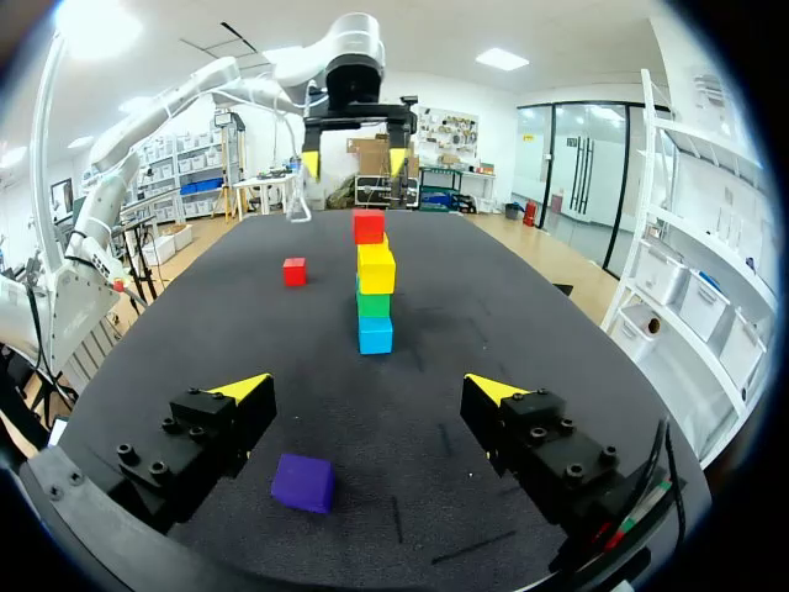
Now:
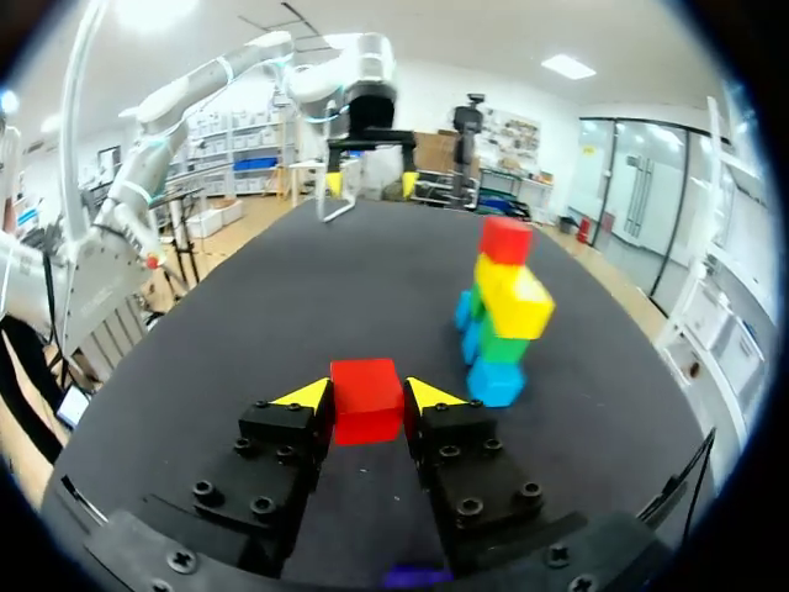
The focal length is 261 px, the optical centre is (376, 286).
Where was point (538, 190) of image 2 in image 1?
[480, 181]
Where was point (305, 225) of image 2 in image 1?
[243, 239]
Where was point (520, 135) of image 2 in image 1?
[458, 130]
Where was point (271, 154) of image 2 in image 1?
[217, 175]
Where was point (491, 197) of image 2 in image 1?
[434, 194]
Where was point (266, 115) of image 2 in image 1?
[209, 136]
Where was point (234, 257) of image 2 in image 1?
[186, 272]
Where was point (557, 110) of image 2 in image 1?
[495, 102]
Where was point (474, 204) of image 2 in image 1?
[416, 202]
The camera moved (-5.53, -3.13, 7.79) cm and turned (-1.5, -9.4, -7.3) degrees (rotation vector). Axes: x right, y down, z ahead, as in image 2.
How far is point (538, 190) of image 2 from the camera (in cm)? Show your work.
Match in image 1: (480, 181)
Lens distortion: too large to triangulate
Estimated depth ≈ 393.1 cm
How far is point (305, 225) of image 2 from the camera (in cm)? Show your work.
Match in image 1: (243, 239)
Lens distortion: too large to triangulate
Estimated depth ≈ 50.0 cm
